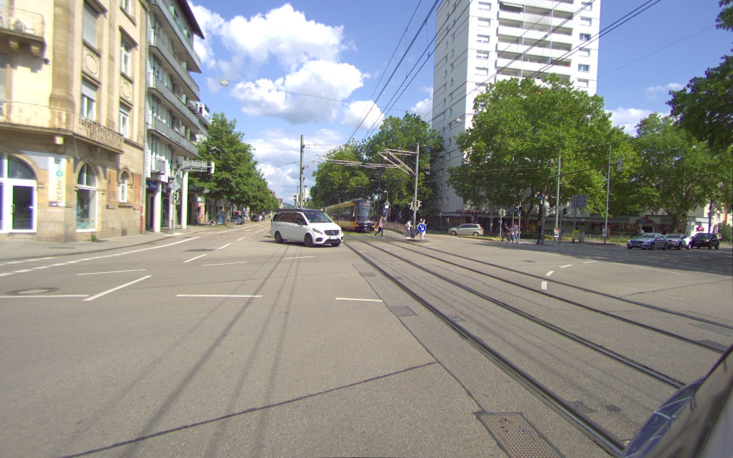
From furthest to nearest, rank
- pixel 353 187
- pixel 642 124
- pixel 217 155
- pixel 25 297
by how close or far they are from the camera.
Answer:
pixel 353 187
pixel 642 124
pixel 217 155
pixel 25 297

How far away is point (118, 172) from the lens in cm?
2184

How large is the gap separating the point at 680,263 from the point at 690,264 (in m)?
0.66

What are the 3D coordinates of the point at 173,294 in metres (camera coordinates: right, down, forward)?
(-3.53, 1.26, 7.11)

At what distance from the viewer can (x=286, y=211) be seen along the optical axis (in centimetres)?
2136

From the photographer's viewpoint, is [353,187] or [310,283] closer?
[310,283]

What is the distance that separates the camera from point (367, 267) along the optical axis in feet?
37.9

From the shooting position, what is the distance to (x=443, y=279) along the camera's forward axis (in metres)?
9.64

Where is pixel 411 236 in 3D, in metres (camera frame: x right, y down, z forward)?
(4.30, 1.01, 32.85)

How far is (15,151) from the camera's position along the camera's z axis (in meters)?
15.8

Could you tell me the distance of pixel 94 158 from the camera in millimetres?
19118

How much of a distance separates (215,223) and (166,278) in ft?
149

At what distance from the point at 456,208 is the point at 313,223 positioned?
53337mm

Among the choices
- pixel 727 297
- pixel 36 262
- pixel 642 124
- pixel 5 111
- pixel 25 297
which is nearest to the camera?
pixel 25 297

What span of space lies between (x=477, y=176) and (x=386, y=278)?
148 ft

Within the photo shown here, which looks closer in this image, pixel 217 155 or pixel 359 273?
pixel 359 273

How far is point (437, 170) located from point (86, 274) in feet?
243

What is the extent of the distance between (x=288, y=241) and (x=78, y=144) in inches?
454

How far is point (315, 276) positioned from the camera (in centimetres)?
957

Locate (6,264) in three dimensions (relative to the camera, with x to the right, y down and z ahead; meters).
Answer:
(-10.41, 1.12, 11.11)

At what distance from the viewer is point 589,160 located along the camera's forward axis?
1918 inches

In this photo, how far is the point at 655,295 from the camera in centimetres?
833

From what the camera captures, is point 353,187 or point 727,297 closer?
point 727,297
